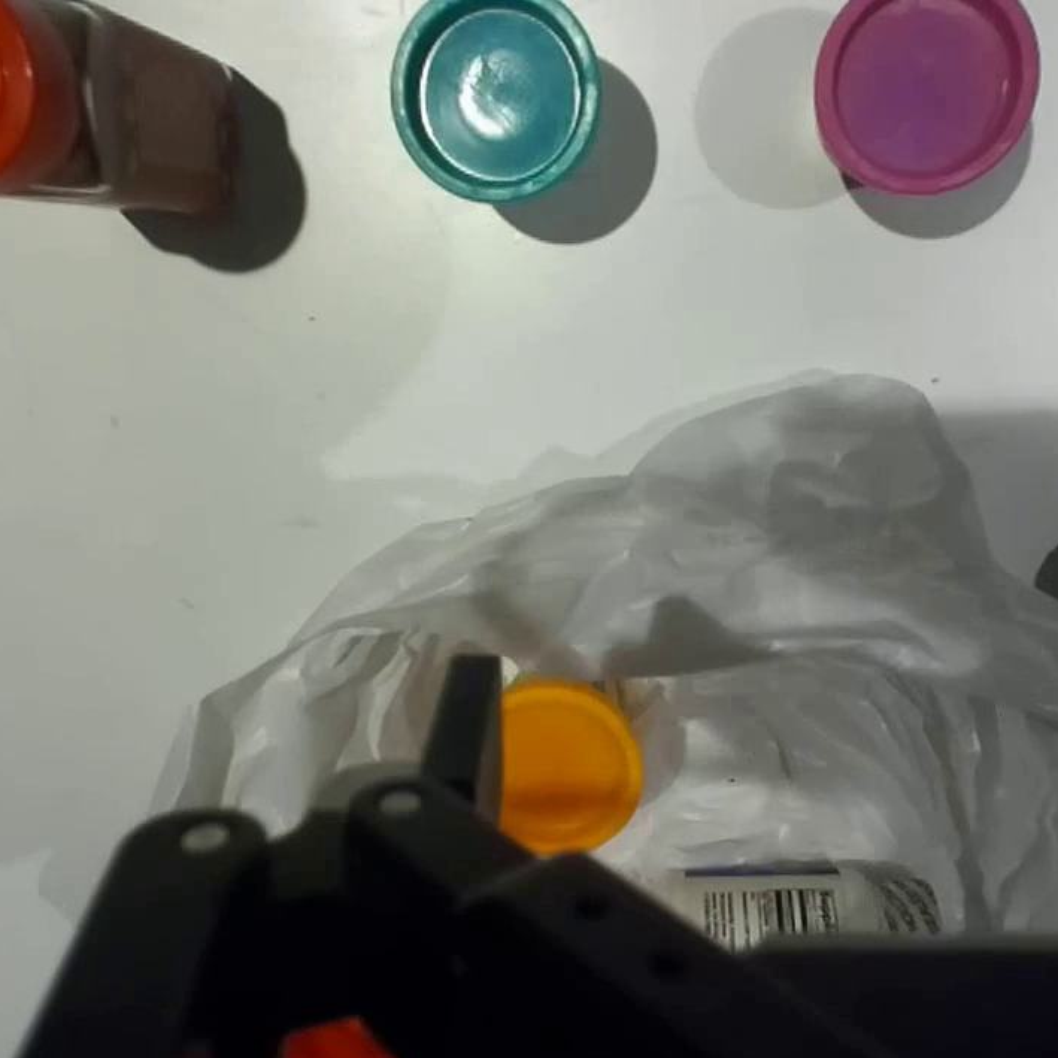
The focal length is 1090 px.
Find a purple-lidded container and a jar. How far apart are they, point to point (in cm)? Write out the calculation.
Purple-lidded container: pixel (928, 61), depth ≈ 25.5 cm
Jar: pixel (21, 99), depth ≈ 21.7 cm
Gap across the image ≈ 19.3 cm
Depth gap = 25.5 − 21.7 = 3.8 cm
Total distance = √(gap across the image² + depth gap²) = √(19.3² + 3.8²) = 19.7 cm
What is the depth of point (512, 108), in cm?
26.2
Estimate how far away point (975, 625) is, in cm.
26.7
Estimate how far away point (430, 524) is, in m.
0.343
